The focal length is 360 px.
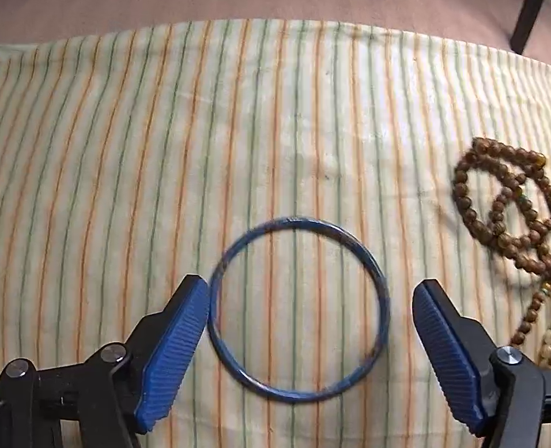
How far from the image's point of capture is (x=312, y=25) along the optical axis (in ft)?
0.543

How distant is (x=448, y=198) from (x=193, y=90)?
12.7 centimetres

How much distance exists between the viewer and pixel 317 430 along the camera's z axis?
11.9 cm

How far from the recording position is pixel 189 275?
4.58 inches

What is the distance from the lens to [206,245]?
0.133 m

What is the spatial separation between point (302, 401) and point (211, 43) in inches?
6.40

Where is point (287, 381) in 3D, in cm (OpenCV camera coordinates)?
(0.4, 5.9, 12.3)

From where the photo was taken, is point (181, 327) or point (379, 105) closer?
point (181, 327)

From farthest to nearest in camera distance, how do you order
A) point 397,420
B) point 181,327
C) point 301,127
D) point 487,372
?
point 301,127 > point 397,420 > point 181,327 > point 487,372

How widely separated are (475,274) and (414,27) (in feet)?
0.500

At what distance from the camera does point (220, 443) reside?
0.114 metres

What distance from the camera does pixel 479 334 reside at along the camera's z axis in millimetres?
82

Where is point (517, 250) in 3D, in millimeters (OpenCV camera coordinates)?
(112, 15, 137)

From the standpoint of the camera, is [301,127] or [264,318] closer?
[264,318]

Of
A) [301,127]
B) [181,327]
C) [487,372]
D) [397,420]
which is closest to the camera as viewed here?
[487,372]

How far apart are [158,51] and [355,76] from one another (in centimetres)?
9.8

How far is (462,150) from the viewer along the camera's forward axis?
158 millimetres

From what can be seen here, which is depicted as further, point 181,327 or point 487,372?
point 181,327

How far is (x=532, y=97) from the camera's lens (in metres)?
0.178

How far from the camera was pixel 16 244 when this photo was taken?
0.394 ft

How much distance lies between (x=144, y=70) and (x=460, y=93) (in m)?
0.166

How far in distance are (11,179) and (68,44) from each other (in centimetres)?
7.5

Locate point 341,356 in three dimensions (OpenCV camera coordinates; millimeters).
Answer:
(24, 51, 128)
